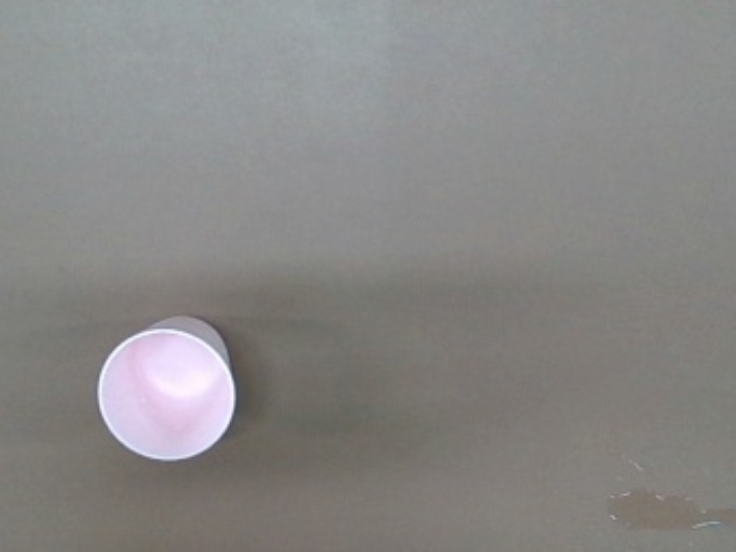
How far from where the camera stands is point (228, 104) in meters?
0.52

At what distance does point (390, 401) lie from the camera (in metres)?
0.56

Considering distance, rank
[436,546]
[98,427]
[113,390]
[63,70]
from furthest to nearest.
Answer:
[436,546] > [98,427] > [63,70] > [113,390]

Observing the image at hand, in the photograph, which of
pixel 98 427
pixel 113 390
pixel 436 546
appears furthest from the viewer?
pixel 436 546

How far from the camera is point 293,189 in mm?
529

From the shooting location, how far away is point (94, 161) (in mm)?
513

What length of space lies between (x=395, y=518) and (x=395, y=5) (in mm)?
332

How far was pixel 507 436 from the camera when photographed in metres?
0.57

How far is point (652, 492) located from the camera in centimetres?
58.8

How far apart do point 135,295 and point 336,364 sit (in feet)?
0.45

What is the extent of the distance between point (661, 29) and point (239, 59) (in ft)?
0.83

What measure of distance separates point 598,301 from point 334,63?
0.745 feet

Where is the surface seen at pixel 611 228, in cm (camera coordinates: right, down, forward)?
(15.4, -2.9, 55.2)

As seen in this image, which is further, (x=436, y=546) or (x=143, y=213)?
(x=436, y=546)

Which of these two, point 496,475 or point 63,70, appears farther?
point 496,475

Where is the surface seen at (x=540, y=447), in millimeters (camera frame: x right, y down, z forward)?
(118, 118, 574)

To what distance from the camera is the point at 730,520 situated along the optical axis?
23.57 inches

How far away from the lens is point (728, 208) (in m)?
0.56

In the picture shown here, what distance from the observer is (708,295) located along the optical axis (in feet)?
1.86

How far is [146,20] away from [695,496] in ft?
1.58

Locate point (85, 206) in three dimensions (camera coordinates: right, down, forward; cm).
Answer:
(-17.5, -4.3, 51.7)

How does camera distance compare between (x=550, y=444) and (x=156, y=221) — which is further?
(x=550, y=444)

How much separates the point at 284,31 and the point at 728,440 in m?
0.40
